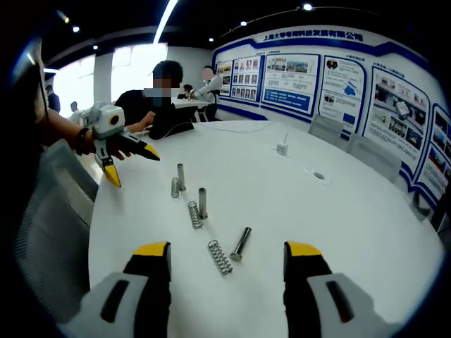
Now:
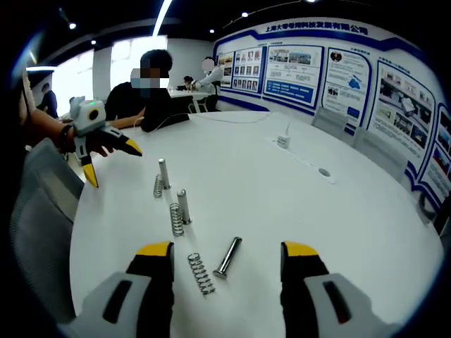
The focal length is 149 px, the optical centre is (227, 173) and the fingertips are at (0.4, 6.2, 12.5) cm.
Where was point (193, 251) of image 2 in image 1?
[212, 239]
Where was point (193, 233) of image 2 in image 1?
[210, 225]
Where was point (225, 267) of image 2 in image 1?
[239, 250]
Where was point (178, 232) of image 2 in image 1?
[197, 225]
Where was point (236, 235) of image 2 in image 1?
[246, 226]
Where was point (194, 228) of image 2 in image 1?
[210, 221]
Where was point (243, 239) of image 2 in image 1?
[252, 229]
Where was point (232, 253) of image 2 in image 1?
[245, 240]
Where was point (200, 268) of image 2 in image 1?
[219, 253]
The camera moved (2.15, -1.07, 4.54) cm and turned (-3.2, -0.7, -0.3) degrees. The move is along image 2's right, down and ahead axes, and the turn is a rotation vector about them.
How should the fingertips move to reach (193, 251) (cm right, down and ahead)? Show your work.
Same point in image 1: (212, 239)
Lens distortion: too large to triangulate
Depth by eye: about 16.7 cm
Right of the camera: about -4.4 cm
Down from the camera: about 9.9 cm
From the fingertips = (right, down, depth) - fingertips = (-4.4, 9.9, 16.7) - (0.4, 6.2, 12.5) = (-4.8, 3.7, 4.2) cm
Between the fingers? no
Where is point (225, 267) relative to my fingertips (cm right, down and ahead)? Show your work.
Same point in image 1: (239, 250)
Lens distortion: too large to triangulate
Depth by eye: about 14.4 cm
Right of the camera: about -0.3 cm
Down from the camera: about 10.5 cm
From the fingertips = (right, down, depth) - fingertips = (-0.3, 10.5, 14.4) - (0.4, 6.2, 12.5) = (-0.7, 4.3, 1.9) cm
Between the fingers? no
